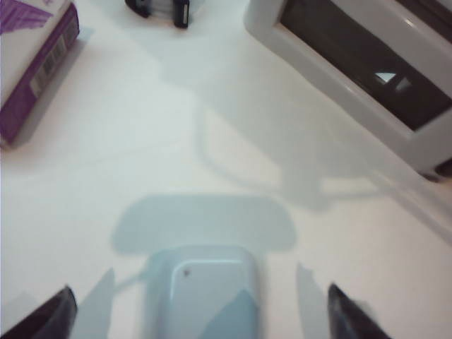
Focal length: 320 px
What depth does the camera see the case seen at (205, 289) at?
Somewhere near 12.9 cm.
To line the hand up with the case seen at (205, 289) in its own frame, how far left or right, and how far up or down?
It's 0.1 cm left and 2.5 cm down.
